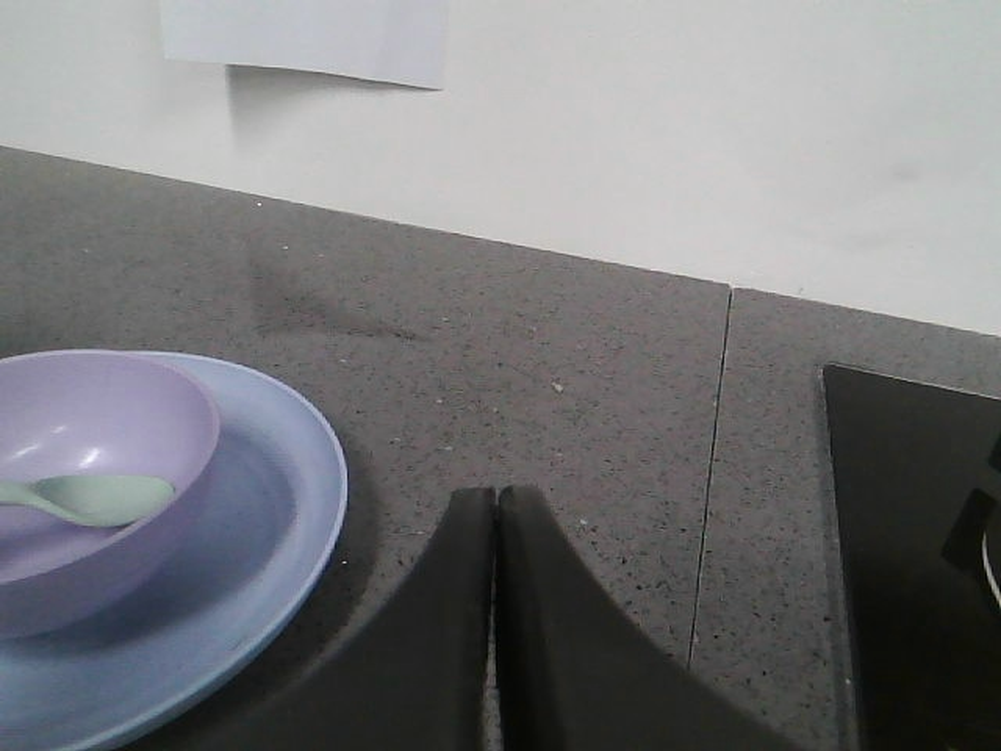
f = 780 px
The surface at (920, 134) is 14.0cm above the counter.
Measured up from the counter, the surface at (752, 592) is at 0.0cm.
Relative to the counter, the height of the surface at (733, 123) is 12.9cm.
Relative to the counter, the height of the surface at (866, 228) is 7.2cm.
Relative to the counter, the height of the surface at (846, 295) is 2.1cm.
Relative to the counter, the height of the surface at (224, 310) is 0.0cm.
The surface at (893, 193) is 10.0cm above the counter.
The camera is 23.7cm above the counter.
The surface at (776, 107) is 14.3cm above the counter.
